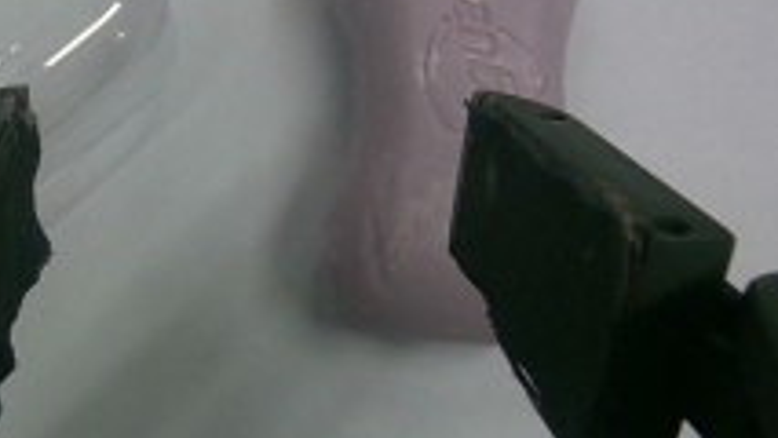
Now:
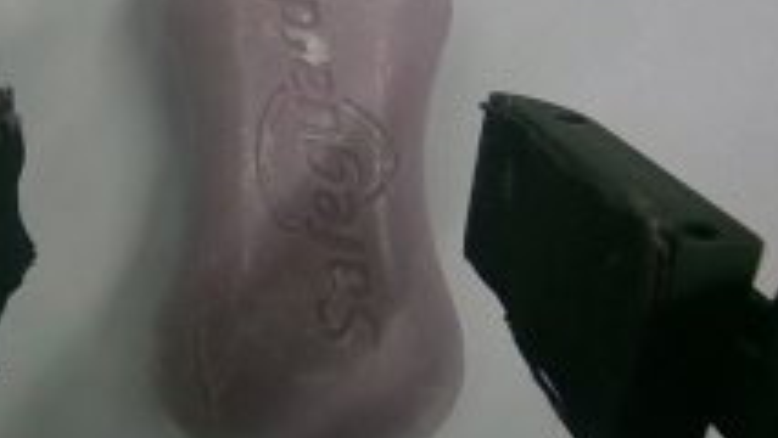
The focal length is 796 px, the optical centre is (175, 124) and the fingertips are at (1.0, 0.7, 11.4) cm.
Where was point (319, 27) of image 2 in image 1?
out of view
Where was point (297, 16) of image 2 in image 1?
out of view
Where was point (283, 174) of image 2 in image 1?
[450, 86]
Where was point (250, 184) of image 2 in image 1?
[420, 94]
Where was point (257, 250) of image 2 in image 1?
[427, 147]
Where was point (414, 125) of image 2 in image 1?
[558, 57]
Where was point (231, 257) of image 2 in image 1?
[405, 154]
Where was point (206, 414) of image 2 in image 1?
[381, 288]
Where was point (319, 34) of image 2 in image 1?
out of view
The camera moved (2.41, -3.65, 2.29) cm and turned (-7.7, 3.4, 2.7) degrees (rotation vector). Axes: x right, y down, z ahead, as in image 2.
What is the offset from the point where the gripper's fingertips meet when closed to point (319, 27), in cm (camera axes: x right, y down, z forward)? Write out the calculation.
Match in image 1: out of view, so can't triangulate
Depth ≈ 12.7 cm
Right of the camera = (x - centre x) * depth / focal length = (319 - 175) * 12.7 / 796 = 2.3 cm
Down from the camera = (y - centre y) * depth / focal length = (27 - 124) * 12.7 / 796 = -1.5 cm
From the fingertips = (right, down, depth) - fingertips = (2.3, -1.5, 12.7) - (1.0, 0.7, 11.4) = (1.3, -2.2, 1.3) cm
Between the fingers? no
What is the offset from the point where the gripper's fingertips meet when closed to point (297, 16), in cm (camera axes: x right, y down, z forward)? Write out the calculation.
Match in image 1: out of view, so can't triangulate
Depth ≈ 12.7 cm
Right of the camera = (x - centre x) * depth / focal length = (297 - 175) * 12.7 / 796 = 1.9 cm
Down from the camera = (y - centre y) * depth / focal length = (16 - 124) * 12.7 / 796 = -1.7 cm
From the fingertips = (right, down, depth) - fingertips = (1.9, -1.7, 12.7) - (1.0, 0.7, 11.4) = (0.9, -2.4, 1.3) cm
Between the fingers? no
